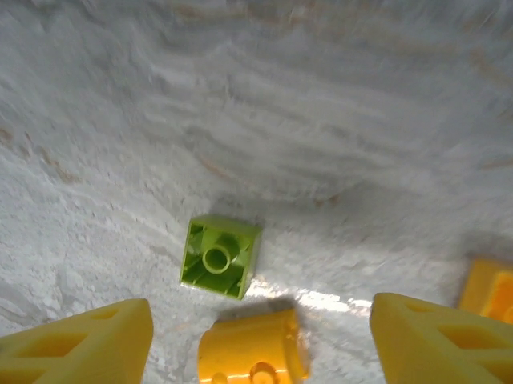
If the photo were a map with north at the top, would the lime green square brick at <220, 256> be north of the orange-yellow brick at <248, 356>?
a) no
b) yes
b
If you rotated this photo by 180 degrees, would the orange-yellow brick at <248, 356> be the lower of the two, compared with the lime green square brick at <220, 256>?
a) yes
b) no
b
